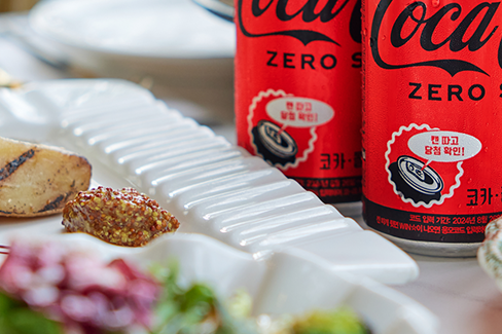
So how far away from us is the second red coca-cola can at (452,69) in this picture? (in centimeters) 65.2 centimeters
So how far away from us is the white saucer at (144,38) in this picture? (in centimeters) 97.3 centimeters
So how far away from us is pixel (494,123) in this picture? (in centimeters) 65.8 centimeters
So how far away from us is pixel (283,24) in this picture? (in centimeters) 69.9 centimeters
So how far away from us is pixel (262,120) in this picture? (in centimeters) 71.9 centimeters
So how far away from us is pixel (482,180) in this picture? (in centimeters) 66.2 centimeters
